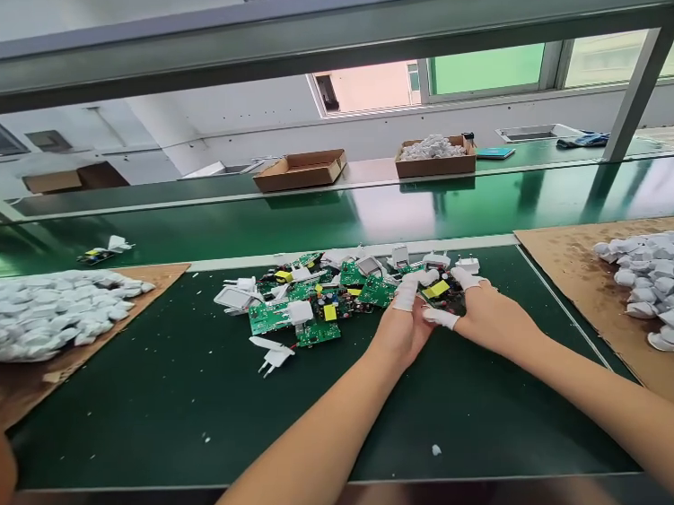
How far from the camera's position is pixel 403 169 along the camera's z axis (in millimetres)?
831

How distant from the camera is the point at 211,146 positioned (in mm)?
2776

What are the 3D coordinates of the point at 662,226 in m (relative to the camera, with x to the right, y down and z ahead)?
(0.560, -0.055, 0.376)

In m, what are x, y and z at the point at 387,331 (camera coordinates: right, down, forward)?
(0.049, 0.099, 0.274)

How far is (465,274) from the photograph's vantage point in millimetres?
296

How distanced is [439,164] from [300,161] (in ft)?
2.195

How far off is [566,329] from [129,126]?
2.707 m

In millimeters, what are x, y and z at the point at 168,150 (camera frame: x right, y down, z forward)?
(-1249, -1040, 2382)

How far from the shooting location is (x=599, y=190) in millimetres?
729

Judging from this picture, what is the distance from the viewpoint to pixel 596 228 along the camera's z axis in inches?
16.57

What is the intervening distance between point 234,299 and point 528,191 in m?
3.070

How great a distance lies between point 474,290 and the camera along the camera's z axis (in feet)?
0.900

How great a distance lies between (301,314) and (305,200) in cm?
76.3

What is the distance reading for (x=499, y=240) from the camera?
45.0cm

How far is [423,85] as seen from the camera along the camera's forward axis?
1729 millimetres

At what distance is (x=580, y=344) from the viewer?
0.897 feet

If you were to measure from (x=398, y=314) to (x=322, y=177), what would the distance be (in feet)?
2.555
